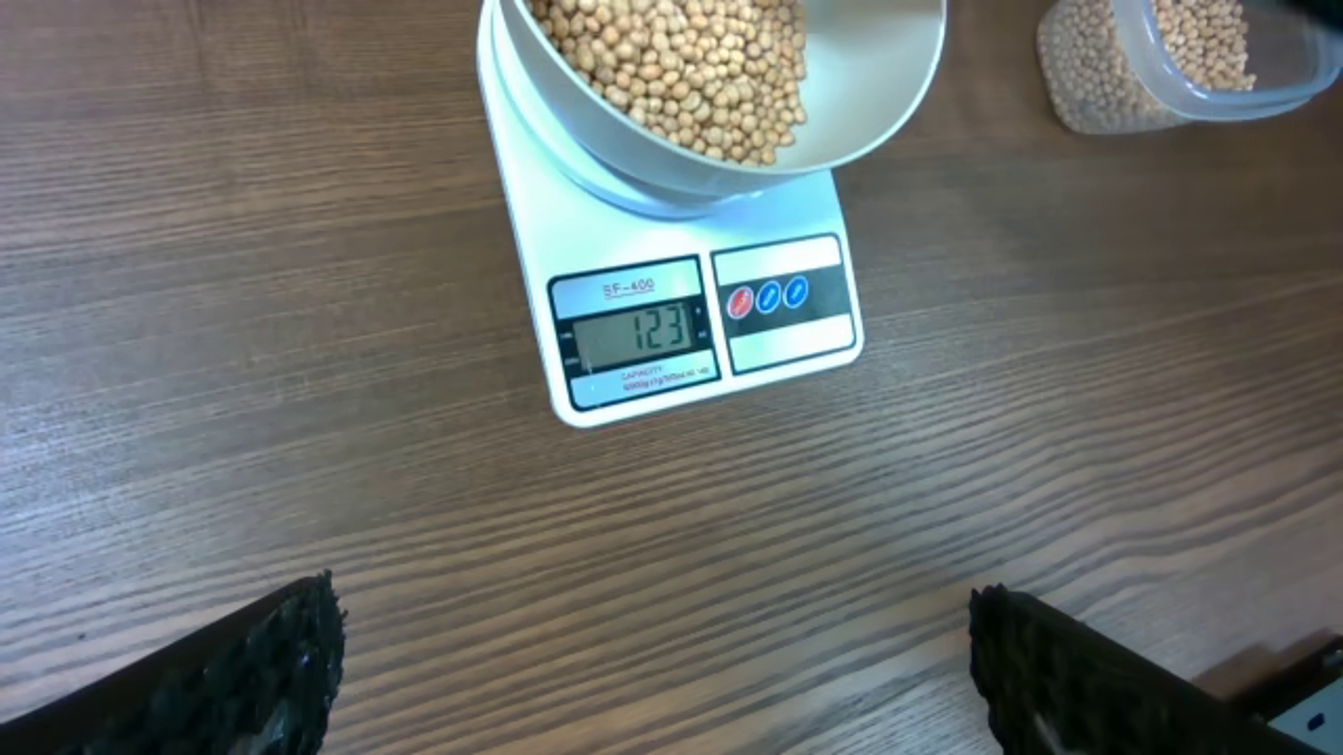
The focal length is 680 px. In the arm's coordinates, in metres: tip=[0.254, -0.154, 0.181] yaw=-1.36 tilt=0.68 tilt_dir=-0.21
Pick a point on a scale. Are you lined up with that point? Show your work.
Scale: at (685, 326)
Spot straight below the gripper: (525, 529)
Gap right in the picture ~ 0.063 m
Gap up in the picture ~ 0.087 m
Picture right, in the arm's axes = (cos(yaw), sin(yaw)) = (cos(-1.36), sin(-1.36)) = (0.209, -0.978)
Picture up, in the arm's axes = (-sin(yaw), cos(yaw)) = (0.978, 0.209)
Move = gap right * picture right + gap up * picture up = 0.063 * (0.209, -0.978) + 0.087 * (0.978, 0.209) = (0.098, -0.043) m
Goal = tip + move = (0.254, -0.154) + (0.098, -0.043) = (0.352, -0.197) m
Distance to move = sqrt(0.098**2 + (-0.043)**2) = 0.107 m
Lined up (within 0.02 m)? 0.107 >= 0.02, so no
